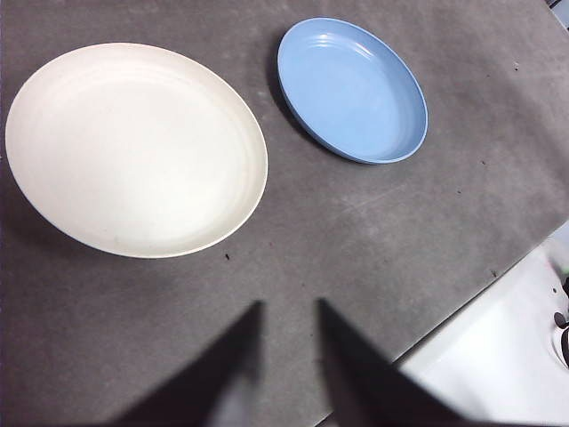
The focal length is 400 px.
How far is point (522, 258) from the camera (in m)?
0.51
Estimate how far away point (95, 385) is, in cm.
27.3
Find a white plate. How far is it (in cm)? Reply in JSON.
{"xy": [135, 149], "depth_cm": 35.0}
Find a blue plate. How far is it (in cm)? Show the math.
Location: (350, 91)
Endpoints: (289, 29), (413, 153)
Apparent span = sqrt((413 - 289)**2 + (153 - 29)**2) = 175 px
True span ~ 20.0 cm
Depth = focal length * true span / apparent span = 400 * 20.0 / 175 = 45.7 cm
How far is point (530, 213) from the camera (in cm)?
54.8
